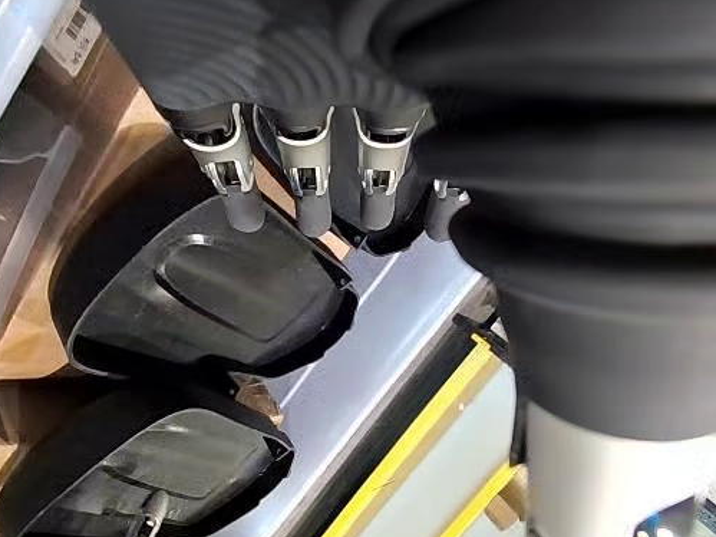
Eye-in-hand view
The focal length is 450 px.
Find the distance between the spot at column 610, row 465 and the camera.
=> around 6.2 centimeters
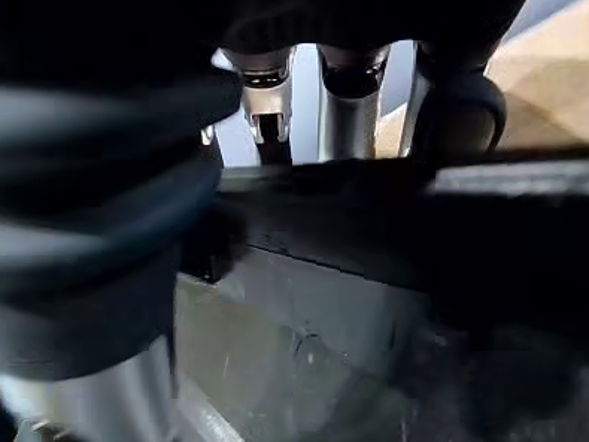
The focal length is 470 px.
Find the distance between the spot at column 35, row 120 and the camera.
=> around 4.6 centimeters
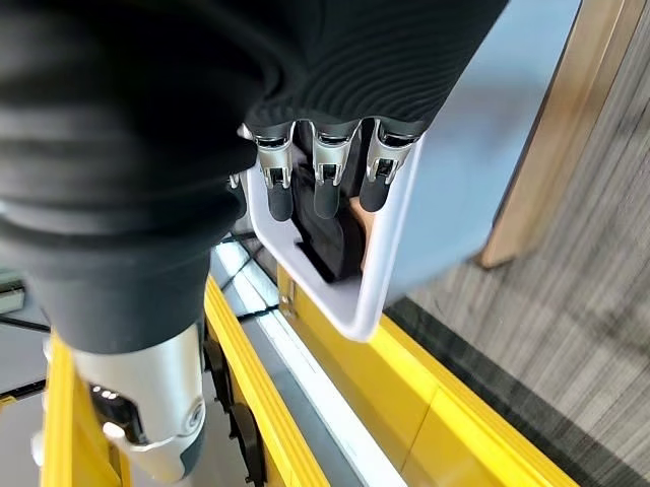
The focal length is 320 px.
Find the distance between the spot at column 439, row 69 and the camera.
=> around 6.4 centimeters
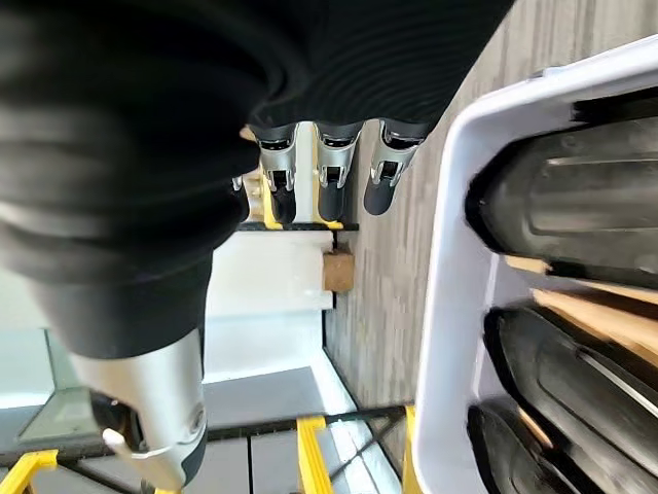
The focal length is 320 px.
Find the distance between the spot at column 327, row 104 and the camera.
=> around 7.0 centimeters
